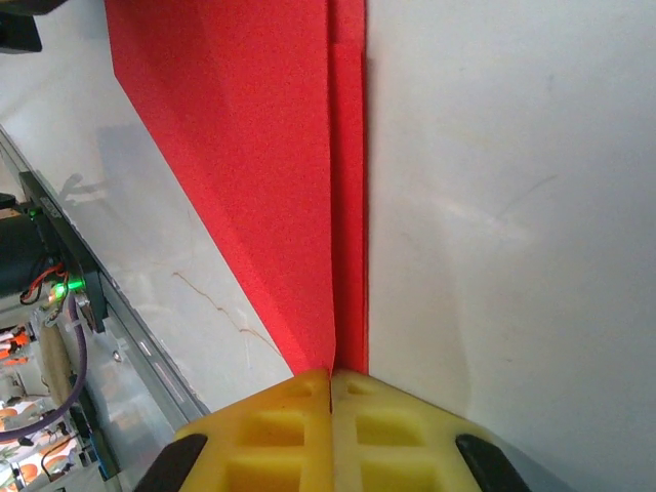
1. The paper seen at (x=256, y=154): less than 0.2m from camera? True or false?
True.
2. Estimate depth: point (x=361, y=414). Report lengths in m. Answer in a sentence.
Point (x=361, y=414) is at a depth of 0.071m.
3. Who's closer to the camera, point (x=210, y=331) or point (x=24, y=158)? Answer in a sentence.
Point (x=210, y=331) and point (x=24, y=158) differ in depth, and the closer of them is point (x=210, y=331).
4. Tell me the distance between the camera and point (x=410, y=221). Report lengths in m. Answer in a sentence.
Judging by eye, point (x=410, y=221) is 0.064m from the camera.
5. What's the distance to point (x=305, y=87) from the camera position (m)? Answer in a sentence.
The photo places point (x=305, y=87) at a depth of 0.069m.
